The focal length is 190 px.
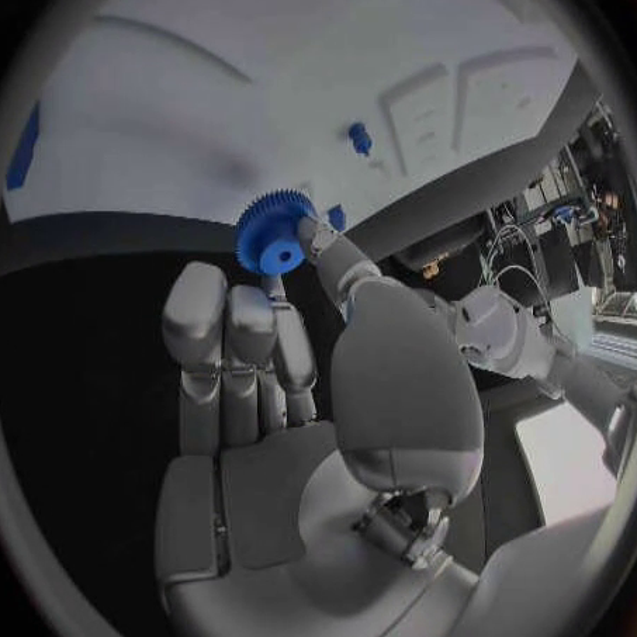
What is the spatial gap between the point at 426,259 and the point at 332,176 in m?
1.291

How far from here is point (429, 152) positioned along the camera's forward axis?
14.8cm

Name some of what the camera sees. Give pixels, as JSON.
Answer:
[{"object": "blue gear", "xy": [276, 231]}]

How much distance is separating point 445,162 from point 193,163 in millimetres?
258

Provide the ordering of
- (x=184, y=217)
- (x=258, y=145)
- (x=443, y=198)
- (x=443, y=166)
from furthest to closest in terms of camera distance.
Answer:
(x=443, y=198), (x=443, y=166), (x=184, y=217), (x=258, y=145)

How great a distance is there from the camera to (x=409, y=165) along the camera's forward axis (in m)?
0.166

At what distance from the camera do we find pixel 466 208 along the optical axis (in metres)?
0.373

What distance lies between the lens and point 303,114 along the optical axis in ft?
0.306

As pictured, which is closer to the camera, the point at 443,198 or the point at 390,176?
the point at 390,176

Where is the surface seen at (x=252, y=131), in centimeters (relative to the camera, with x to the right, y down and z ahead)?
(-4.1, -9.4, 9.2)

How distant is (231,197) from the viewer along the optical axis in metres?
0.139

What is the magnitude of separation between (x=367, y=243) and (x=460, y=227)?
3.250ft

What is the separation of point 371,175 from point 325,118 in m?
0.093

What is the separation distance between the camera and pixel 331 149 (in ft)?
0.425

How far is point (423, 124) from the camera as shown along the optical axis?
11.1 centimetres

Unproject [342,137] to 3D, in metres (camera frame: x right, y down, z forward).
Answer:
(0.019, -0.112, 0.120)

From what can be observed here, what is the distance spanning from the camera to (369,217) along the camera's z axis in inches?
11.73

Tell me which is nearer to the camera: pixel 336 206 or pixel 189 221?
pixel 189 221
